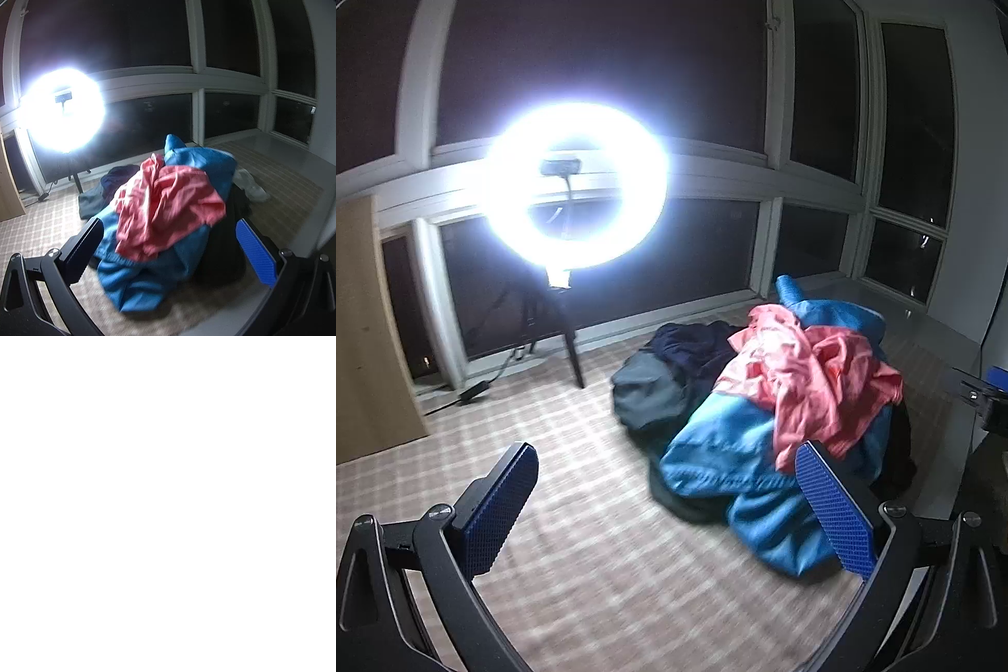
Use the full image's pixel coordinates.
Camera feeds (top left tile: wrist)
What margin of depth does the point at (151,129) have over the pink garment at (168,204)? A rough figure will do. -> Something like 49 cm.
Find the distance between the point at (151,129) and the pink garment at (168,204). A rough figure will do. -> Around 56 cm, point to point.
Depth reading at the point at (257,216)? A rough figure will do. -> 41 cm, roughly.
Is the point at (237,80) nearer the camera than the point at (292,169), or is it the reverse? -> The point at (292,169), I think.
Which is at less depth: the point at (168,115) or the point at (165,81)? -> Looks like the point at (165,81).
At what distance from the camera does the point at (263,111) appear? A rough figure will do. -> Roughly 106 cm from the viewpoint.
